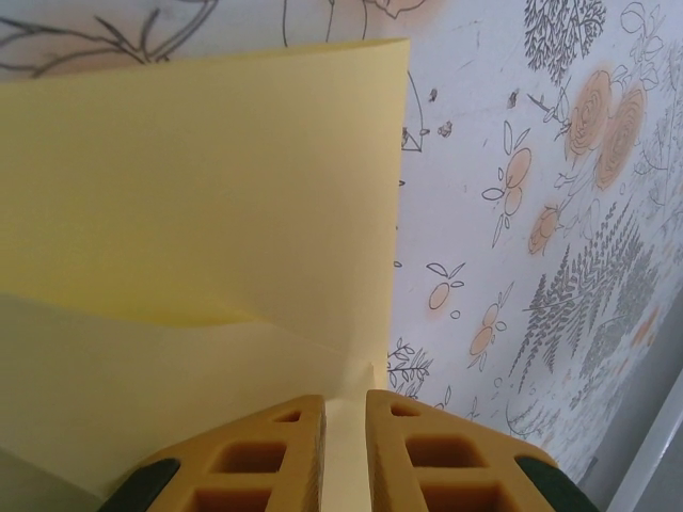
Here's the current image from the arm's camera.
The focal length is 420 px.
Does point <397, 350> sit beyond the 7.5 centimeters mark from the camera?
Yep.
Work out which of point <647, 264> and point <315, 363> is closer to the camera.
Point <315, 363>.
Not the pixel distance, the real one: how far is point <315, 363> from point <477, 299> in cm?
6.6 centimeters.
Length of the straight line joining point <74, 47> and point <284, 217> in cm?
3.5 centimeters.
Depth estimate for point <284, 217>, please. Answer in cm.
6.8 centimeters.
